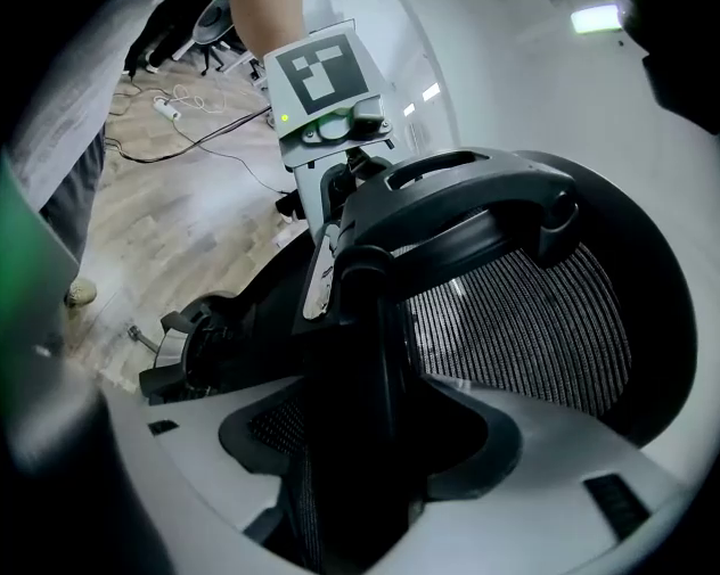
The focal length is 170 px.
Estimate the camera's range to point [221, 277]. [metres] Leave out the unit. 1.187
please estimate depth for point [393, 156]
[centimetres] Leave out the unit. 13.8
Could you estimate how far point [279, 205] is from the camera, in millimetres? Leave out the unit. 2086
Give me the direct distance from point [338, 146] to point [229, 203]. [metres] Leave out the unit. 1.929
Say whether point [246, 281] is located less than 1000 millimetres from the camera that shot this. No.
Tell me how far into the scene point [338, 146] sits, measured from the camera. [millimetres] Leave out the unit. 126
